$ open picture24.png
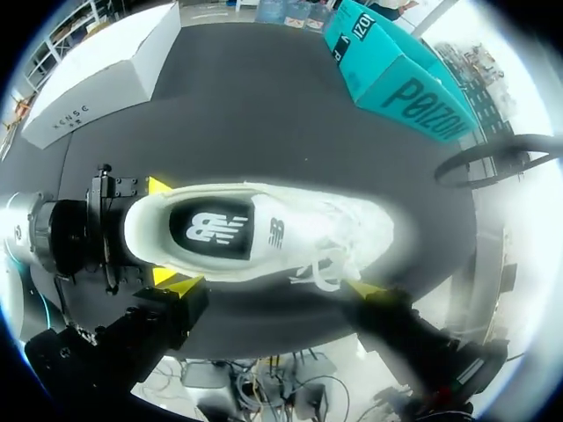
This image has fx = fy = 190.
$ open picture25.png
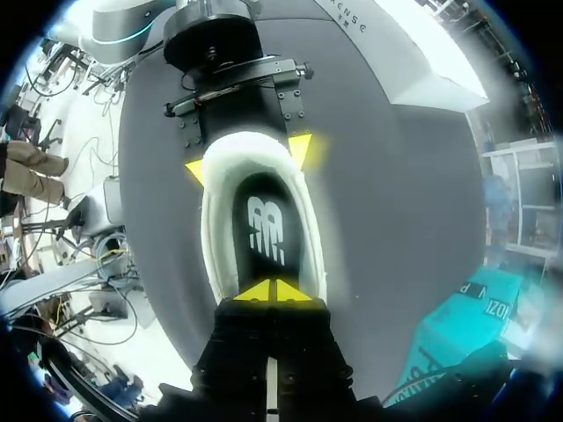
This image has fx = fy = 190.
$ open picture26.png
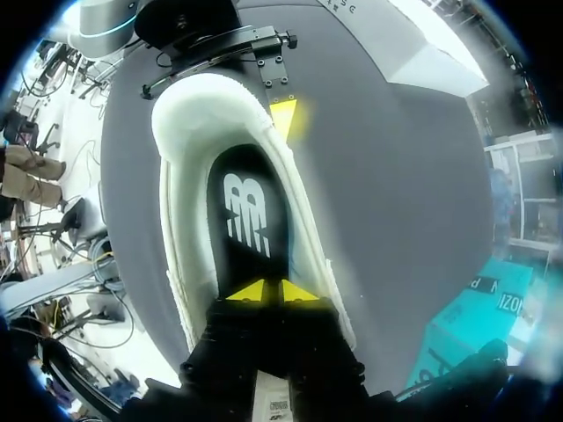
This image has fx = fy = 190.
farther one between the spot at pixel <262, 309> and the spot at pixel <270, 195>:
the spot at pixel <270, 195>
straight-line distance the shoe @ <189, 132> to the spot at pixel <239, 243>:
3.1 inches
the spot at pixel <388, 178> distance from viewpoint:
6.9 inches
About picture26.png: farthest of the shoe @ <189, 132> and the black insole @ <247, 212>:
the black insole
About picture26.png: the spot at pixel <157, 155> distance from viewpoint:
6.4 inches
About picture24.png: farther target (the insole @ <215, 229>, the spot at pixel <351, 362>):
the spot at pixel <351, 362>
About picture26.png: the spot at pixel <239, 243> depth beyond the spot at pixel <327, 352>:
2.8 inches
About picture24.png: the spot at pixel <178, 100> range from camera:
8.9 inches
